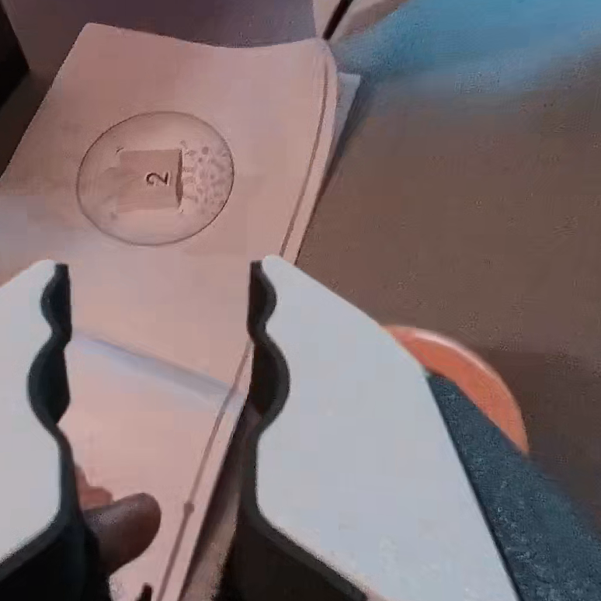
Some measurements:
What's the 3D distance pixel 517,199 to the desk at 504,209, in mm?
I'd say 9mm.
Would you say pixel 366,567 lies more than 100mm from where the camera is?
no
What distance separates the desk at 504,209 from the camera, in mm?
I'd estimate 350mm.
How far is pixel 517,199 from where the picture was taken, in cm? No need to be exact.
I'd say 35cm.
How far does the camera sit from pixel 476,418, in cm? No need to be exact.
I'd say 9cm.
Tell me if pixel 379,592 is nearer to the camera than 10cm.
yes
